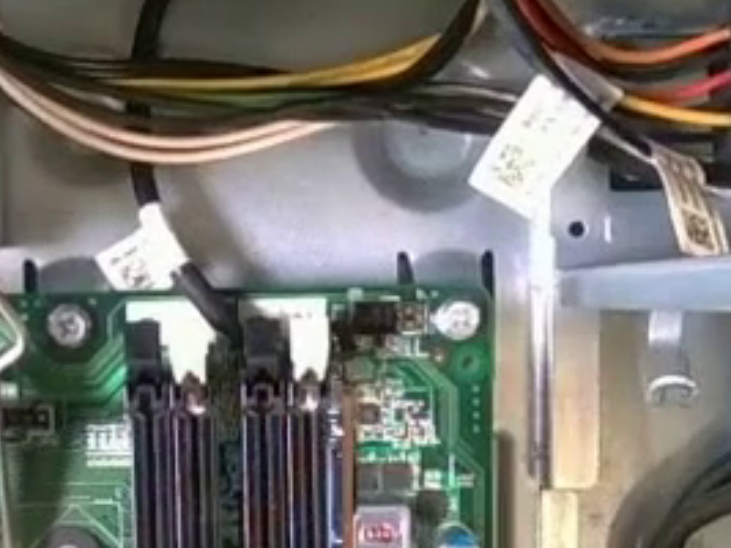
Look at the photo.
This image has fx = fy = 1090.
Distance from camera to the point at (116, 390): does it exceed 45 centimeters? True or false? False
the depth at the point at (64, 80) in cm? 19.0 centimeters
Camera distance of the point at (9, 171) in cm? 20.6 centimeters
If I'm looking through this camera, how far away is the point at (176, 91) in cm? 19.8 centimeters
distance camera the point at (691, 69)
[cm] 18.8 centimeters
Report the depth value at the point at (31, 327). [cm] 19.6 centimeters
